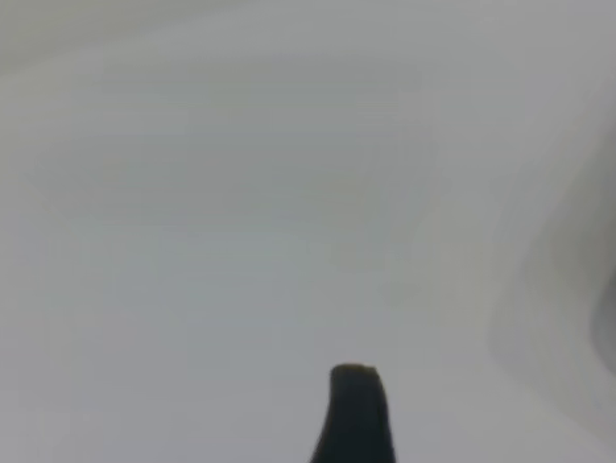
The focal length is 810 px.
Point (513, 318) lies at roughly twenty-one inches from the camera.
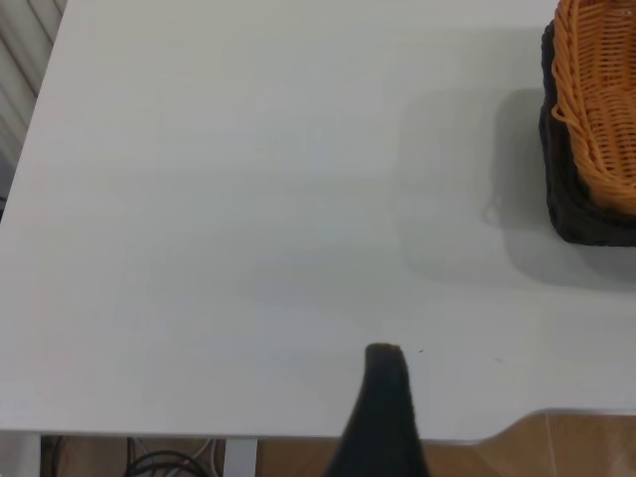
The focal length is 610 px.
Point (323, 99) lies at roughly twenty-three inches from the camera.
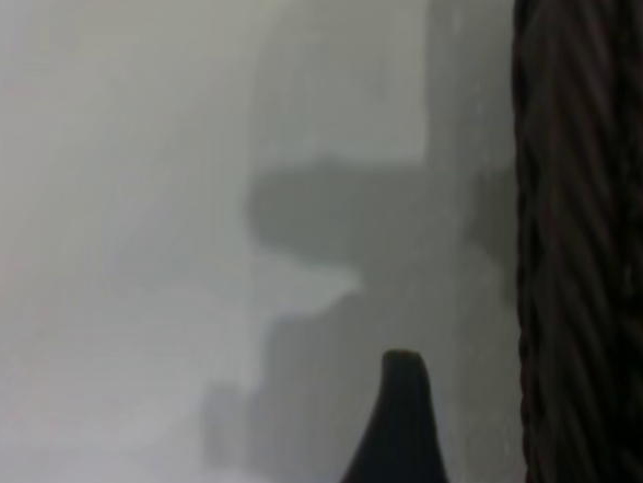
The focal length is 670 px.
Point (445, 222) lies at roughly nine inches from the camera.
